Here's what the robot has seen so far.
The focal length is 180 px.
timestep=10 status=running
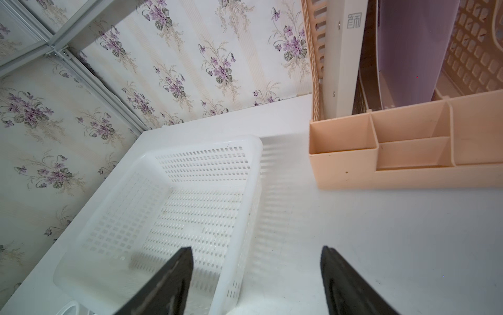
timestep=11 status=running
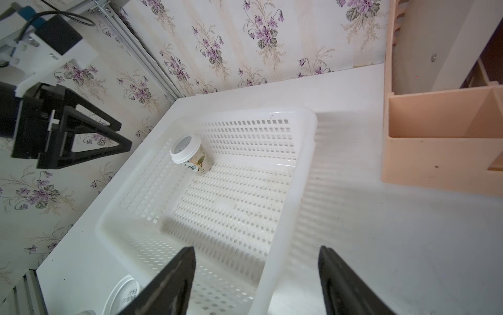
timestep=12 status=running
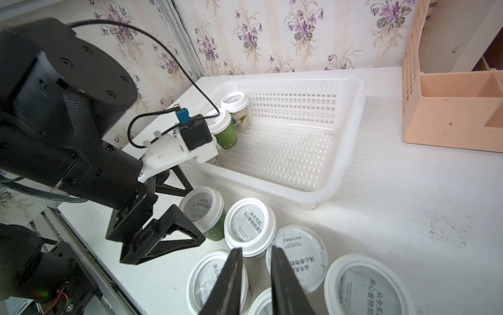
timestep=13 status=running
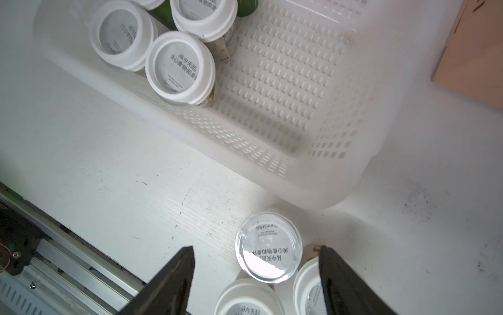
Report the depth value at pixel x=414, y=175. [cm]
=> 23.0
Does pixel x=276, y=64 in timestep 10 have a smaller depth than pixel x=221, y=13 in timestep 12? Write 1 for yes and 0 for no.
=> 1
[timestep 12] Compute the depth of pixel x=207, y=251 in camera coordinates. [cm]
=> 30.9
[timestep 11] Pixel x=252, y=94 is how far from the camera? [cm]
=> 56.2
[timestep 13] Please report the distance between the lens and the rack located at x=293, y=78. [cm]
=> 25.2
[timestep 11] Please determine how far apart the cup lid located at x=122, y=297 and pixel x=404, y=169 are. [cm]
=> 40.5
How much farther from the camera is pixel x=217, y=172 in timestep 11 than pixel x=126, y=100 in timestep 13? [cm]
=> 25.4
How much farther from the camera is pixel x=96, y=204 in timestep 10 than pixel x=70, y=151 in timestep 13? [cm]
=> 32.2
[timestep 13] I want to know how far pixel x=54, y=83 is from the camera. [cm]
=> 29.6
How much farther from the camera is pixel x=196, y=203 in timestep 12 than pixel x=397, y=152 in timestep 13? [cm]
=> 5.6
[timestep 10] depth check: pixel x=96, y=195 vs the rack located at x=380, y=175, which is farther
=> pixel x=96, y=195
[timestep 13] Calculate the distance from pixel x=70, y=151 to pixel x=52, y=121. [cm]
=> 6.1
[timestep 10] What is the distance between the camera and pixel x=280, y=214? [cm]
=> 31.5
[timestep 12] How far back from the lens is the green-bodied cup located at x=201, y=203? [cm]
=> 28.9
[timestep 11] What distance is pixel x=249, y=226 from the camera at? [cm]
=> 30.1
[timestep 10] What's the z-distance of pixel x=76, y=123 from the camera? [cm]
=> 66.4
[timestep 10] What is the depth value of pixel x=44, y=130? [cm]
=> 59.2
